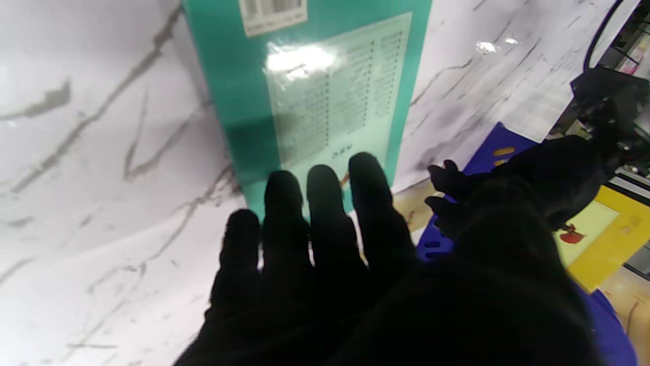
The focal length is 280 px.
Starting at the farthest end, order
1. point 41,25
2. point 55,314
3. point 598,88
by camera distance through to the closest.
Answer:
point 598,88 > point 55,314 > point 41,25

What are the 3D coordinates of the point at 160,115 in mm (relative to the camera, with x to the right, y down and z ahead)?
(-65, -28, 116)

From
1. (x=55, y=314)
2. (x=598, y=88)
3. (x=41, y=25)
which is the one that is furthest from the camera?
(x=598, y=88)

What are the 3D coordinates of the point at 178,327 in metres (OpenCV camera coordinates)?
(-0.097, 0.101, 0.193)

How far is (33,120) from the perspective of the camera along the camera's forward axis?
0.090 metres

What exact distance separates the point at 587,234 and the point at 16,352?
1.523 feet

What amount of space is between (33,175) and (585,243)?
446 mm

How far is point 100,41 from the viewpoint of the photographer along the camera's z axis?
0.091 metres

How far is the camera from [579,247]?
0.300m

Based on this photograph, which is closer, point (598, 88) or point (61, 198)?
point (61, 198)

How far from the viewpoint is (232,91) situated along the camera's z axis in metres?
0.133

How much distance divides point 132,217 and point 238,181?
0.184ft

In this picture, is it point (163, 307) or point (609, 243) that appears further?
point (609, 243)

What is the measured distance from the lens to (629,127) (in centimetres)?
24.5

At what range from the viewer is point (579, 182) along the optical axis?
0.236 m

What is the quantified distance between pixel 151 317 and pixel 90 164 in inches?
4.35

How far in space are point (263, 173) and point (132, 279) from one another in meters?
0.092

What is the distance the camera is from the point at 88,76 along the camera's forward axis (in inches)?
3.69

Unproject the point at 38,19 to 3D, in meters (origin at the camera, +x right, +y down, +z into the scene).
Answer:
(-0.081, -0.048, 0.079)

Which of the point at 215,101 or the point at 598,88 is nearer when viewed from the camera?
the point at 215,101

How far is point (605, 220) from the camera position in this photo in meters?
0.285

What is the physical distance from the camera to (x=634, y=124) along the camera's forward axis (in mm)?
244
